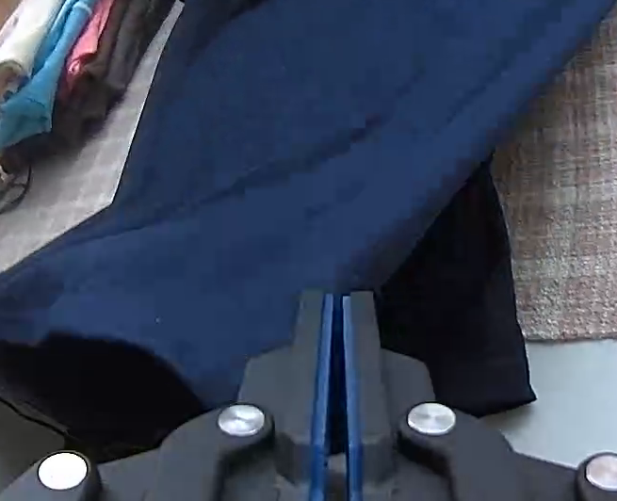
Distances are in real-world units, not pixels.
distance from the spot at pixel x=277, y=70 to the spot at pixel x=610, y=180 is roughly 11.4 inches
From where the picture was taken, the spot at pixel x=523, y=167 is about 11.7 inches away.
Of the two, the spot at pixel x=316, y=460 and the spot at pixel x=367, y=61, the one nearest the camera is the spot at pixel x=316, y=460.
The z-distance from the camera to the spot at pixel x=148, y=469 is 3.1 inches.
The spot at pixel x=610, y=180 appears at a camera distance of 10.3 inches.
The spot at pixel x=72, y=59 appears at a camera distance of 23.7 inches.
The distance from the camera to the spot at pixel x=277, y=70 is 18.1 inches.
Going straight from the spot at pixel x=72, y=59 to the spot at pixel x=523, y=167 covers 20.6 inches.
